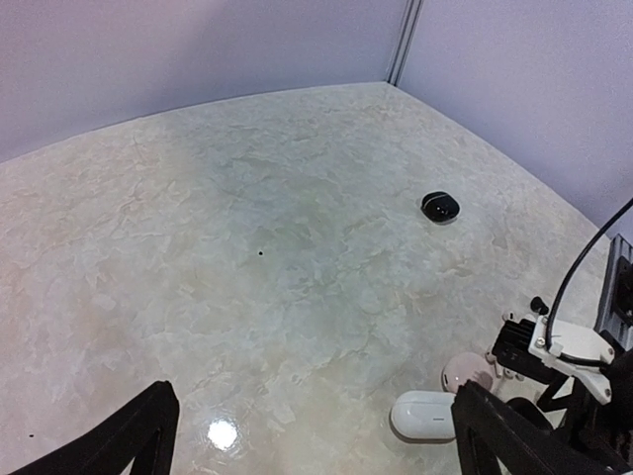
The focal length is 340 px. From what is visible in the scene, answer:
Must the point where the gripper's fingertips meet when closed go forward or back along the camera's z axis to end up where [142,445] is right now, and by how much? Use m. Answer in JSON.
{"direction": "back", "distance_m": 0.024}

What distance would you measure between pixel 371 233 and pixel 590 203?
0.599 meters

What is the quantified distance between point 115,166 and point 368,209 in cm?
34.2

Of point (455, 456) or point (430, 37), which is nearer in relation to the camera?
point (455, 456)

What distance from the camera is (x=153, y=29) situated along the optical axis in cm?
43.1

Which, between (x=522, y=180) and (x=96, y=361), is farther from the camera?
(x=522, y=180)

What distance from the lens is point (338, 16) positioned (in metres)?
0.642

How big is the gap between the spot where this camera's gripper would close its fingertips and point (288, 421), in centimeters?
16.1

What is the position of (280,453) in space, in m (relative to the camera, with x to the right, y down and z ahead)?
(-0.024, 0.159, 0.206)

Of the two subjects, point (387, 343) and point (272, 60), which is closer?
point (387, 343)

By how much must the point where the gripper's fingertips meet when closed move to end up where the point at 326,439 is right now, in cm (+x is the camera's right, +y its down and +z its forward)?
(0.9, 10.2, 12.6)

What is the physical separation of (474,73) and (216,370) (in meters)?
0.837

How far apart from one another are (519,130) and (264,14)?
0.620m

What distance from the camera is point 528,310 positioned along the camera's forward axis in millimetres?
348

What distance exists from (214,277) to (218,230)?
0.063m

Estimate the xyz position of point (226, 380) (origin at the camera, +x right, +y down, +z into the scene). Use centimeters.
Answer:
(-6.8, 11.5, 23.9)

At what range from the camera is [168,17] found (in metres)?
0.432

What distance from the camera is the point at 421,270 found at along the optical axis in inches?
14.29

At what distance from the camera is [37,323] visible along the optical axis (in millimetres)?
225

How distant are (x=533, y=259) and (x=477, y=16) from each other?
0.612m

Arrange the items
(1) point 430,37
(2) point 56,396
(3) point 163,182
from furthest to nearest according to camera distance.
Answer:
1. (1) point 430,37
2. (3) point 163,182
3. (2) point 56,396

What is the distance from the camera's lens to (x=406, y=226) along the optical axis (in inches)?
16.27

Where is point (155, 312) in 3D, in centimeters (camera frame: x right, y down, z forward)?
(-13.8, 6.9, 26.7)

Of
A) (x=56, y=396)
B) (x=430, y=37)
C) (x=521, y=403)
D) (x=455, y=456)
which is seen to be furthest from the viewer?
(x=430, y=37)

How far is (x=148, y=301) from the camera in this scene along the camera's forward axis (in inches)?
10.75

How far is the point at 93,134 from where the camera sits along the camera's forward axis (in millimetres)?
441

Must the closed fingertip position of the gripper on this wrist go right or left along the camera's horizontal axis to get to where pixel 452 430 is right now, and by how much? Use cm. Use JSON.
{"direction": "right", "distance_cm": 10.8}
